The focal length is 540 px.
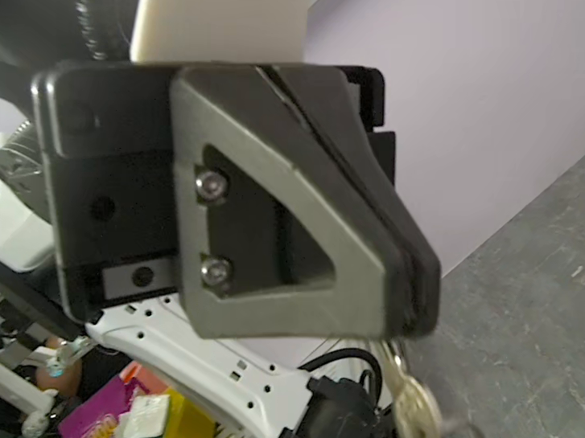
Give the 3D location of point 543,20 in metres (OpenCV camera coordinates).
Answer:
(0.333, -0.247, 0.661)

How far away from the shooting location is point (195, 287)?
0.150 meters

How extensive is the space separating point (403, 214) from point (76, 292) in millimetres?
97

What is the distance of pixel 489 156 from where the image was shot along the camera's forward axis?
0.727 meters

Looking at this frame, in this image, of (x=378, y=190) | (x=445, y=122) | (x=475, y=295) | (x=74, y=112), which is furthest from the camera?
(x=445, y=122)

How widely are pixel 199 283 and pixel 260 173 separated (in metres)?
0.042

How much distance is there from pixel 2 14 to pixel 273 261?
0.422 feet

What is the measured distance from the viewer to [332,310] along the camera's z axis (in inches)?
4.23

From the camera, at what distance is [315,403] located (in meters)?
0.496

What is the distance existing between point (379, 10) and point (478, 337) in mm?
397

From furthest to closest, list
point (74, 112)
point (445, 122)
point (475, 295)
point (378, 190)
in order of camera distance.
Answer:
point (445, 122), point (475, 295), point (74, 112), point (378, 190)

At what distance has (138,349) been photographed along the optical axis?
0.503 m

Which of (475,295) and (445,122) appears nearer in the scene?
(475,295)

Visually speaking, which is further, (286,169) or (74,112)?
(74,112)

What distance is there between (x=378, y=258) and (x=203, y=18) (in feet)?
0.278

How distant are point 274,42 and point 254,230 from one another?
5.0 cm

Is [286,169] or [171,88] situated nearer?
[286,169]

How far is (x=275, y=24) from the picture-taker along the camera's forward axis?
5.97 inches

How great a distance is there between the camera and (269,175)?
0.118 meters

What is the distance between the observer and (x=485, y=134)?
28.24 inches

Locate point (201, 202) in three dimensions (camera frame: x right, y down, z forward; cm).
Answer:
(-2.1, -0.4, 14.2)

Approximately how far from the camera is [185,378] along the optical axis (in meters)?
0.495

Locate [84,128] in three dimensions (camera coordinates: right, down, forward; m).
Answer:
(-0.048, -0.021, 0.141)
